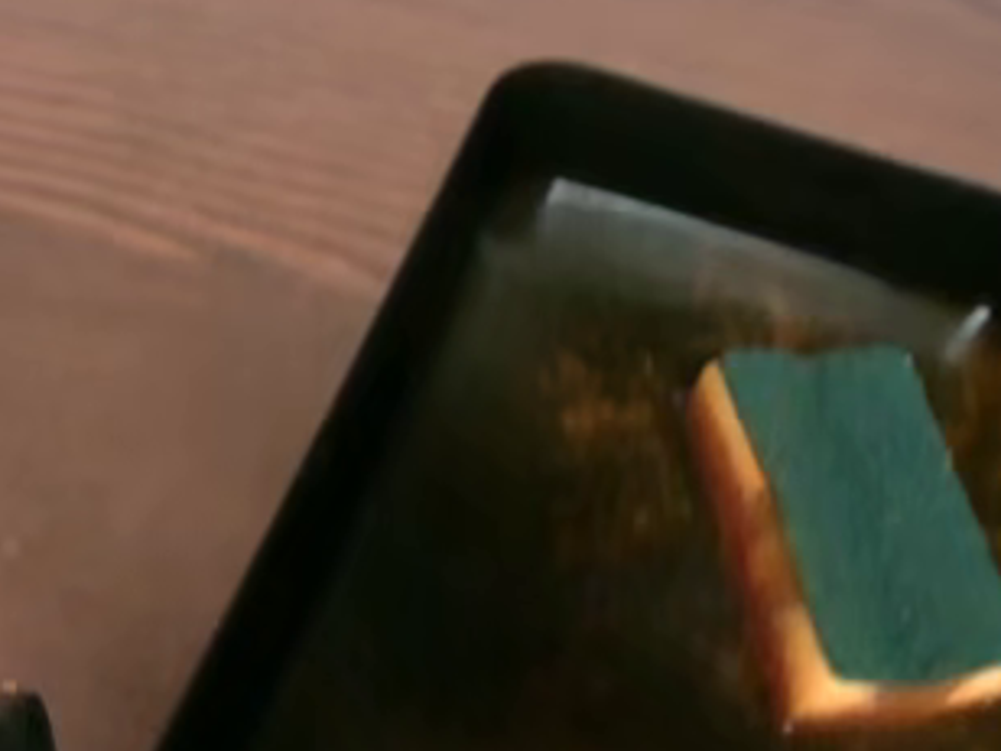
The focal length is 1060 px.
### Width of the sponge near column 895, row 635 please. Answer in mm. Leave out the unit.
55

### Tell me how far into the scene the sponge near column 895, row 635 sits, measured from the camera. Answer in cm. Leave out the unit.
22.5

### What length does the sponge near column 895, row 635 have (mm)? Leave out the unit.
87

